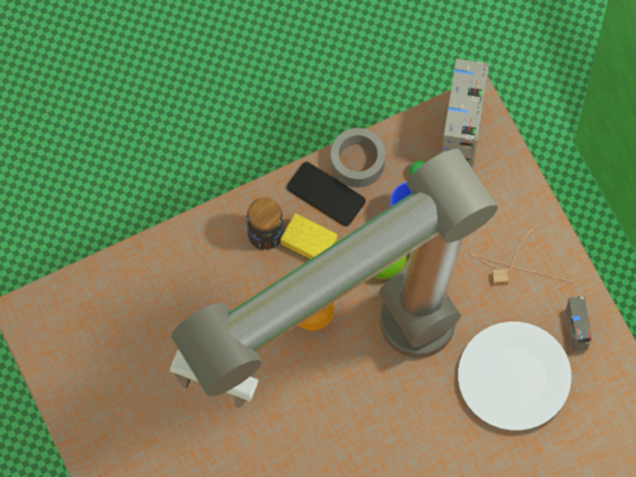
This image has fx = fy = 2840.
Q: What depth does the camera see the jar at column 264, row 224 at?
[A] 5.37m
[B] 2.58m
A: [A] 5.37m
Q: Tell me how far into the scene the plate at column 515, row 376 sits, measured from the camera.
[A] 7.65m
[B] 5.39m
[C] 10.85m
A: [B] 5.39m
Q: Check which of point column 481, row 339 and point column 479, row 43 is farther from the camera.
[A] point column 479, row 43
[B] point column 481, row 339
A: [A] point column 479, row 43
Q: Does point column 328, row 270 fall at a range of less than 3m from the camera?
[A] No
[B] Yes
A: [A] No
